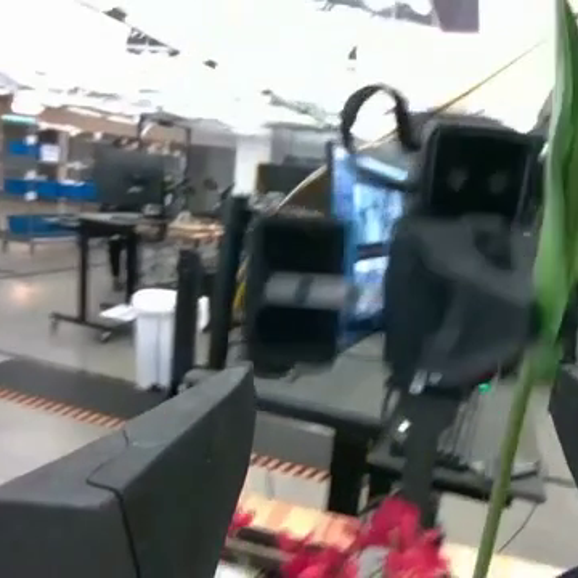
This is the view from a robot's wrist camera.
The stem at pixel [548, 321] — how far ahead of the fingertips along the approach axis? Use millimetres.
29 mm
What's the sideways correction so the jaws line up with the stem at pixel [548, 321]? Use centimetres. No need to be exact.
right: 4 cm
